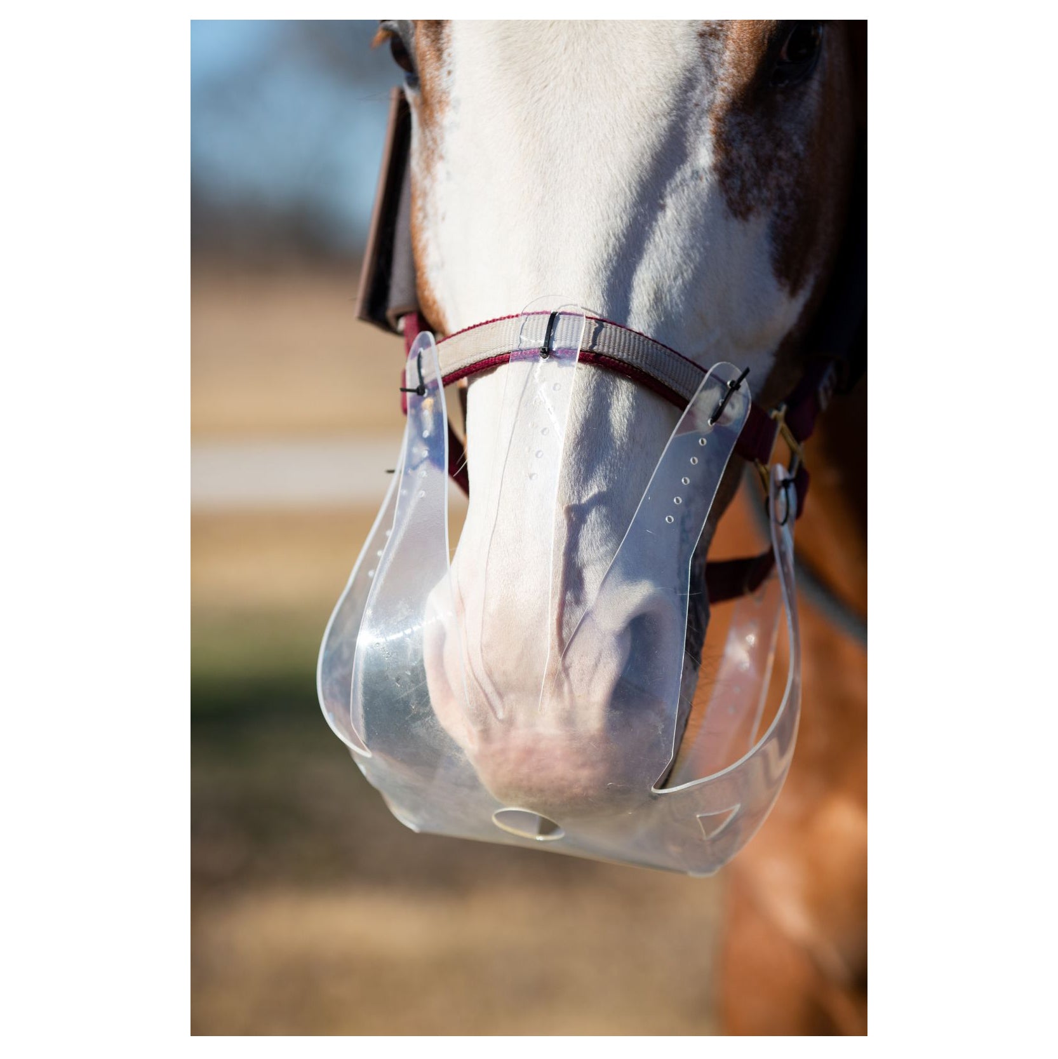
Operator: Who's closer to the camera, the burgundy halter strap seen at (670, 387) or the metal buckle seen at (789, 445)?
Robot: burgundy halter strap
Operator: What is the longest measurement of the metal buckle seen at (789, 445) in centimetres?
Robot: 5.5
